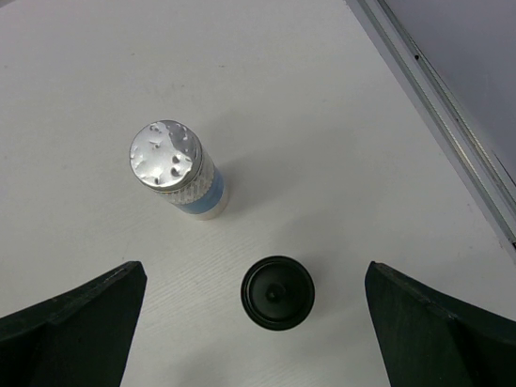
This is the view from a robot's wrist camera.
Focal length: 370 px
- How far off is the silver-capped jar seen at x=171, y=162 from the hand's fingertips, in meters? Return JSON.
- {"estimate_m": 0.166}
